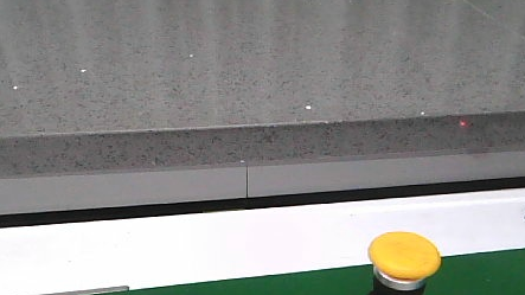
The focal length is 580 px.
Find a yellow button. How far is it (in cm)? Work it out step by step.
Pixel: (402, 255)
Opposite edges: (370, 256), (440, 256)
Size in the image = 440 - 370 = 70 px
True size ~ 3.7 cm
Distance = focal length * true size / size in the image = 580 * 3.7 / 70 = 30.7 cm
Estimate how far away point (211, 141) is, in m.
0.546
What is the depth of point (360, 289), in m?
0.397
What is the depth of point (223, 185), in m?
0.590
